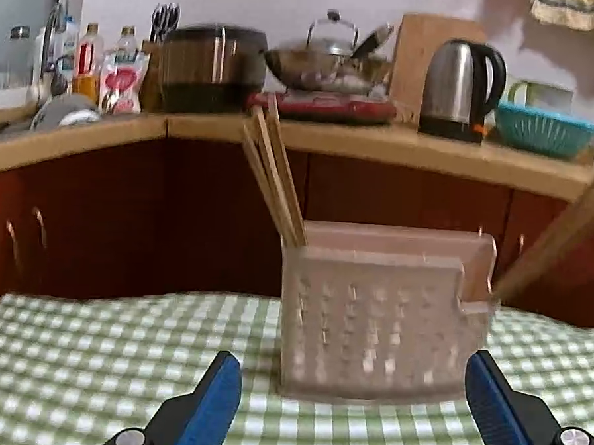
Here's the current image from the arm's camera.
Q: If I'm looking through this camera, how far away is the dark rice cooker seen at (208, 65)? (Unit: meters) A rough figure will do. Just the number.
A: 0.87
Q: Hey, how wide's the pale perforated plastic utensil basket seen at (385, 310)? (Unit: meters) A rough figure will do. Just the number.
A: 0.18
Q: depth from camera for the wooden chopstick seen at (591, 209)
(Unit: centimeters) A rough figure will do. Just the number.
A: 27
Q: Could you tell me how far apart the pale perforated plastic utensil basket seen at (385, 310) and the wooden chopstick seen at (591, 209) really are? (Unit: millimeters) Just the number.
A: 178
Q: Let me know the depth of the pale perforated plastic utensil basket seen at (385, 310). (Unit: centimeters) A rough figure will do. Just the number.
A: 31
